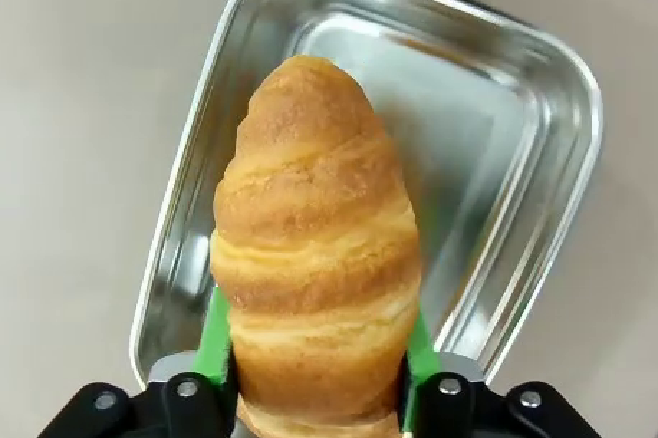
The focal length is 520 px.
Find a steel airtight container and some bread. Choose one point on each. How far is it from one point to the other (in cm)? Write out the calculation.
Steel airtight container: pixel (532, 161), depth ≈ 19.4 cm
Bread: pixel (312, 247), depth ≈ 10.8 cm
Offset across the image ≈ 8.8 cm
Depth offset = 19.4 - 10.8 = 8.6 cm
Distance = √(offset across the image² + depth offset²) = √(8.8² + 8.6²) = 12.3 cm
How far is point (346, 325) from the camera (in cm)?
10.7
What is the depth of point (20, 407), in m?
0.30
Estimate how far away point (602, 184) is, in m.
0.19
